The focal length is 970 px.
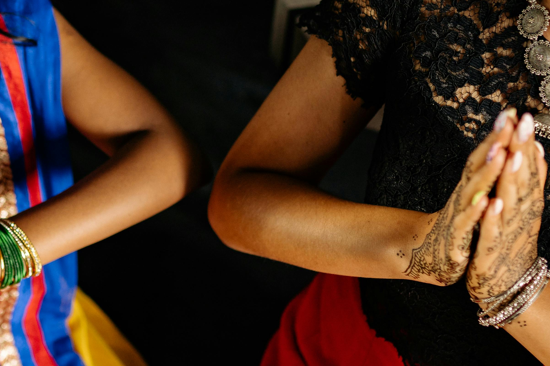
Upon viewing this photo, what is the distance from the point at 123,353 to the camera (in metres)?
1.79

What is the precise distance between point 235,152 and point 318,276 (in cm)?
36

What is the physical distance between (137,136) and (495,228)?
2.37 feet

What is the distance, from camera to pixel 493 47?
1.33 metres

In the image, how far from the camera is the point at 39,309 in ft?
5.38

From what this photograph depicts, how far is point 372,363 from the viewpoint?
1547 millimetres

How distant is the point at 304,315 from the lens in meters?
1.70

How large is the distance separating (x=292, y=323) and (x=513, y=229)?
0.75 meters

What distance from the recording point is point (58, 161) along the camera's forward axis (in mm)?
1623

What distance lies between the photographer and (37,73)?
154 cm

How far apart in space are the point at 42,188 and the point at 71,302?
0.73ft

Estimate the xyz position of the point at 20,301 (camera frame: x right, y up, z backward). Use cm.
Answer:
(-42, -20, -159)

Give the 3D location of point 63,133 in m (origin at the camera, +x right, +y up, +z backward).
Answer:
(-0.36, 0.08, -1.60)

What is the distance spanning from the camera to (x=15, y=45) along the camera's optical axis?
59.5 inches

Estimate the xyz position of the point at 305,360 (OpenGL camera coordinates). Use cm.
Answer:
(5, -30, -165)

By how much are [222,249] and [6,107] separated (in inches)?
45.0

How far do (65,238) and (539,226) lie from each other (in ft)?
2.23

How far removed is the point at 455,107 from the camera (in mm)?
1323
